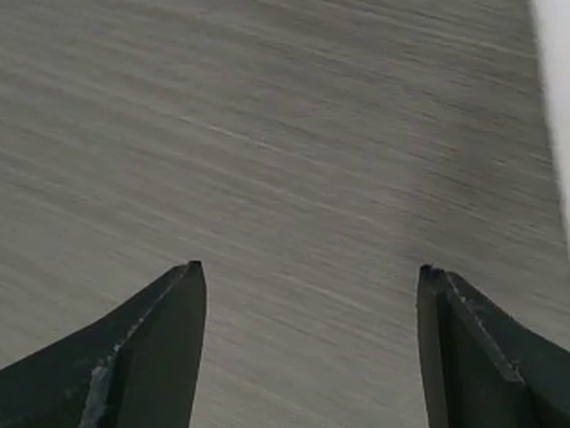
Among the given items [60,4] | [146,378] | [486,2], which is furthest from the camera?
[60,4]

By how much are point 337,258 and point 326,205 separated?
0.023m

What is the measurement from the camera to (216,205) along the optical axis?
1.058 ft

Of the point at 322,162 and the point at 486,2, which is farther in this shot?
the point at 322,162

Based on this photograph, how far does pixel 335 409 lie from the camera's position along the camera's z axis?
0.998 ft

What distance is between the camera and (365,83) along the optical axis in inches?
11.50

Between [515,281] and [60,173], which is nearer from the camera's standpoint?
[515,281]

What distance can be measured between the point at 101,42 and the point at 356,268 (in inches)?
6.52

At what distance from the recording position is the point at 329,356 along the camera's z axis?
11.98 inches

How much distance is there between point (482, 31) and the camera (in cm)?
27.2

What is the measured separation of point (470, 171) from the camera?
0.909ft

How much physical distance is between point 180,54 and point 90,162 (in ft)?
0.232

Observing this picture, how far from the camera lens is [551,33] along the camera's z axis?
25.9 cm

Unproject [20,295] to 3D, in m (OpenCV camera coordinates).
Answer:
(-0.136, 0.042, 0.370)

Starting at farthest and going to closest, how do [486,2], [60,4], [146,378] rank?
[60,4]
[486,2]
[146,378]

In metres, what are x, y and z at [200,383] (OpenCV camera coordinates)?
(-0.039, 0.079, 0.330)

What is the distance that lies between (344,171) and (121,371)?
21.4 cm

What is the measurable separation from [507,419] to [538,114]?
0.205 meters

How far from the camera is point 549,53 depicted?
0.260m

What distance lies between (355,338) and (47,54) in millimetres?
207

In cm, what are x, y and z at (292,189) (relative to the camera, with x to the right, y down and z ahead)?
(0.4, -1.1, 30.7)

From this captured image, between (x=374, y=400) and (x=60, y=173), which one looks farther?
(x=60, y=173)

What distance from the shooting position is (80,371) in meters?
0.089
